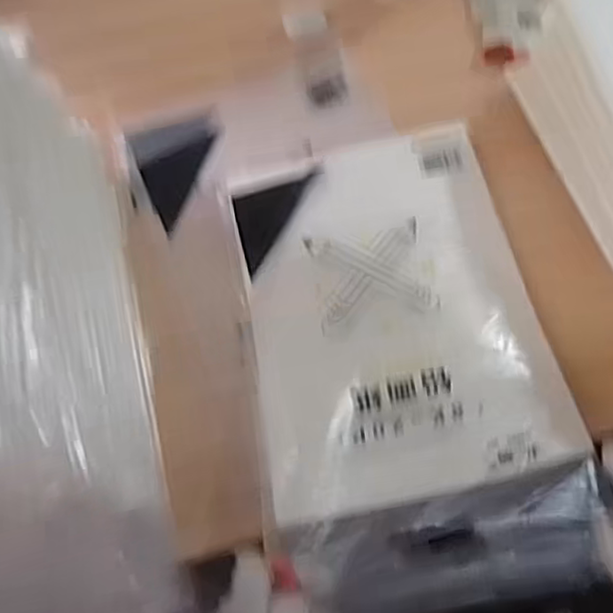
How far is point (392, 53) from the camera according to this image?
774mm

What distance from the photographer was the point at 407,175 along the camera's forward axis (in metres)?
0.701

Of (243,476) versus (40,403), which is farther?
(243,476)

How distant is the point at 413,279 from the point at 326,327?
0.094m

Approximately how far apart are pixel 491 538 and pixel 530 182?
368 mm

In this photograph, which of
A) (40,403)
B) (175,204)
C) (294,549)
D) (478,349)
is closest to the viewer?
(40,403)

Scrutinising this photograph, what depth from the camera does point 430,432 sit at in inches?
22.41

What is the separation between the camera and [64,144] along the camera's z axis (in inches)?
24.79

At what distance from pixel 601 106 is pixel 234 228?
375 mm

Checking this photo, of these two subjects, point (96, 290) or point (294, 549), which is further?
point (96, 290)

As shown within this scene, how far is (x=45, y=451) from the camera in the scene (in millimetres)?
432

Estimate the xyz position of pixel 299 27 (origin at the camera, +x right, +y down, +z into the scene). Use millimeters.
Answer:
(-4, -328, 792)

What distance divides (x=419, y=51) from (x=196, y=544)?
0.564m

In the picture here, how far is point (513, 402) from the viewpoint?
57.2 cm

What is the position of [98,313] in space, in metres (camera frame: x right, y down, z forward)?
(-0.168, 0.003, 0.605)

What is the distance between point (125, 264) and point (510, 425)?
401 millimetres

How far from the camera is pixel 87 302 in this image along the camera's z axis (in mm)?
588

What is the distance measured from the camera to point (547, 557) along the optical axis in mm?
508

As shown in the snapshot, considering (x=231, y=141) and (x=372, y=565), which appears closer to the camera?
(x=372, y=565)

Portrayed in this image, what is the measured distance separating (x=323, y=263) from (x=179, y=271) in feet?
0.487

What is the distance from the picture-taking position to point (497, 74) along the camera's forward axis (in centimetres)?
73.4

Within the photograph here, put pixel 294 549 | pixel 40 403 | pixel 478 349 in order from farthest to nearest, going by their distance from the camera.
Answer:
pixel 478 349
pixel 294 549
pixel 40 403

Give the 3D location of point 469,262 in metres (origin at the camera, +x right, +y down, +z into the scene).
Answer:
(0.159, -0.044, 0.643)
